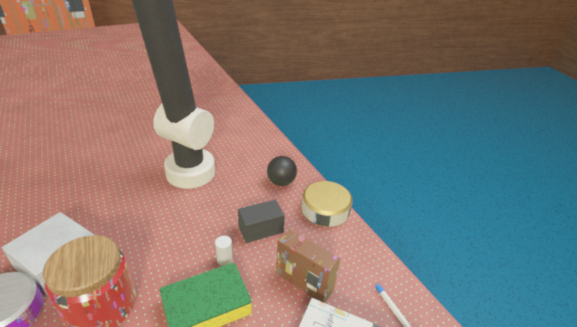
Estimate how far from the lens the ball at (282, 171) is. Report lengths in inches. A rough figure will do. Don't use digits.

twenty-six inches

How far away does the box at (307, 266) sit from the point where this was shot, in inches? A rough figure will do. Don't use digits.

nineteen inches

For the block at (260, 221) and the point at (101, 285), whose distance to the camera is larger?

the block at (260, 221)

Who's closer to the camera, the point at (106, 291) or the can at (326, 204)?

the point at (106, 291)

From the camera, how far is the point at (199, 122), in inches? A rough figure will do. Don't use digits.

twenty-five inches

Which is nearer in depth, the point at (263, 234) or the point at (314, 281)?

the point at (314, 281)

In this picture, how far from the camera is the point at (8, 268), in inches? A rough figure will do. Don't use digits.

twenty-one inches

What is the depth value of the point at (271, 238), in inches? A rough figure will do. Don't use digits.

twenty-four inches

